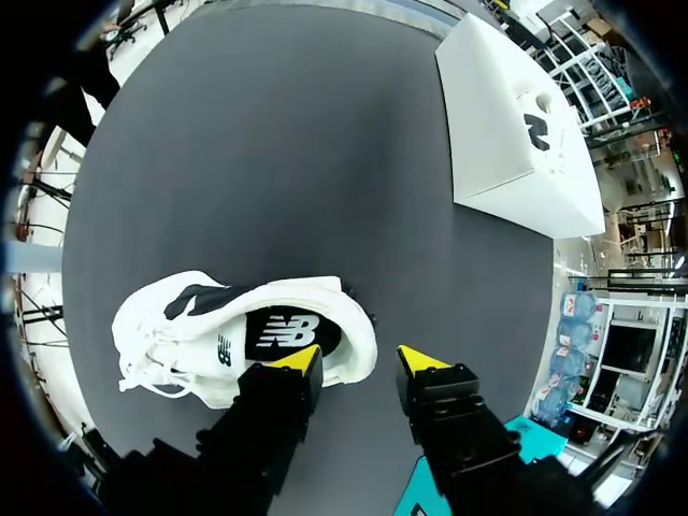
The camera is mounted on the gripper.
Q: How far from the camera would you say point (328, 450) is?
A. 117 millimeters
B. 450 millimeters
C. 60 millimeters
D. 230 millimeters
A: D.
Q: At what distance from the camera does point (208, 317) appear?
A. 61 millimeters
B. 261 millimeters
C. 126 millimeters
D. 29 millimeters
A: C.
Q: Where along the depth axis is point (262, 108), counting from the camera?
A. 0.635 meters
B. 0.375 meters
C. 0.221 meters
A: C.
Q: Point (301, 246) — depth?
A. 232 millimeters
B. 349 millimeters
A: A.
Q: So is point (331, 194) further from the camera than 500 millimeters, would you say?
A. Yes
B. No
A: B.
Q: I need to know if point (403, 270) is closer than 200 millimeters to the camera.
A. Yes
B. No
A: B.
